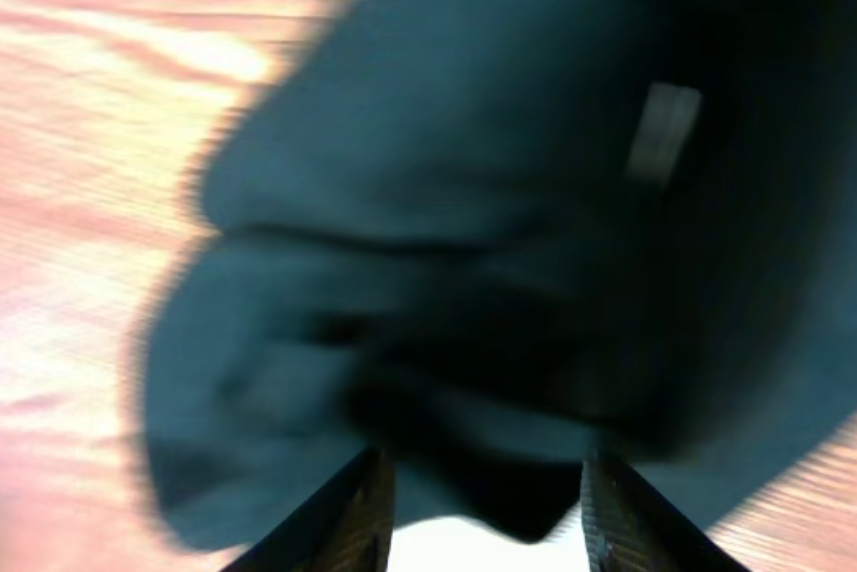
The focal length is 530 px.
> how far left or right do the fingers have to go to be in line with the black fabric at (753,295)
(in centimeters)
8.2 centimeters right, more or less.
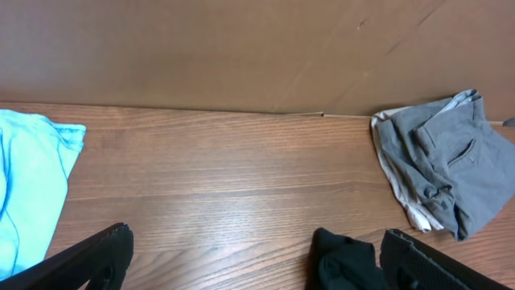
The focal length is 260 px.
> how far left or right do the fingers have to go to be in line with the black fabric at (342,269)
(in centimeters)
13.2 centimeters right, more or less.
